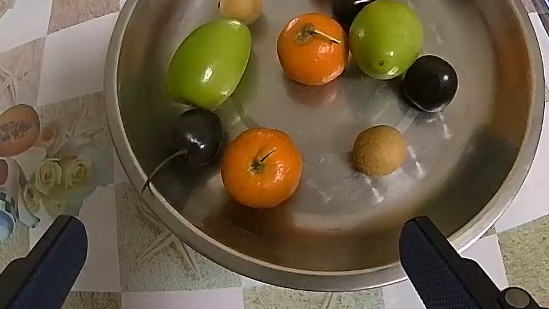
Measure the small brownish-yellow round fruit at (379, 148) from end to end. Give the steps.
Actual size ≈ 2.4 cm
Opposite edges: (379, 125), (379, 176)
Size in pixels = 176 - 125 = 51 px
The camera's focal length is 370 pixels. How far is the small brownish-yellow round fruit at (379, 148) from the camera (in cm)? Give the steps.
Distance from the camera = focal length × actual size / size in pixels = 370 × 2.4 / 51 = 17.4 cm
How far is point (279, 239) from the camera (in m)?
0.166
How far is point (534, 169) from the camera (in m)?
0.156
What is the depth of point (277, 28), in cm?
21.8
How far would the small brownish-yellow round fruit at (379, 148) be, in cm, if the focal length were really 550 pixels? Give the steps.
Distance from the camera = focal length × actual size / size in pixels = 550 × 2.4 / 51 = 25.9 cm
